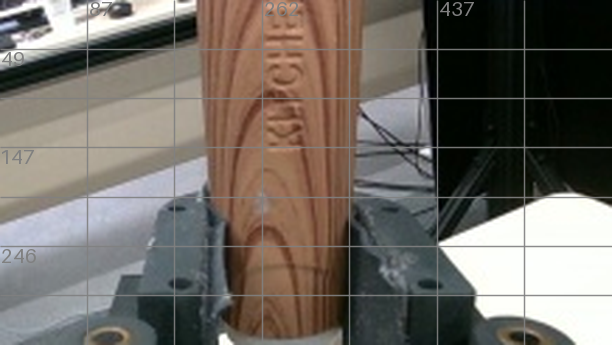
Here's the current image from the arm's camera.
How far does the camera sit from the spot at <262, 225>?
0.096m
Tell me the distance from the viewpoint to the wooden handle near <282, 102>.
0.092m
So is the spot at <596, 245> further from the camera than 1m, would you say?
No
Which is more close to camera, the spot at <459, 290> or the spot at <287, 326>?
The spot at <459, 290>
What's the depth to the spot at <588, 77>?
1.453m
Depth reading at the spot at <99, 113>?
1.549m
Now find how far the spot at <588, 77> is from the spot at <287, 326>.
1.507m
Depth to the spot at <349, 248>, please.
0.104m
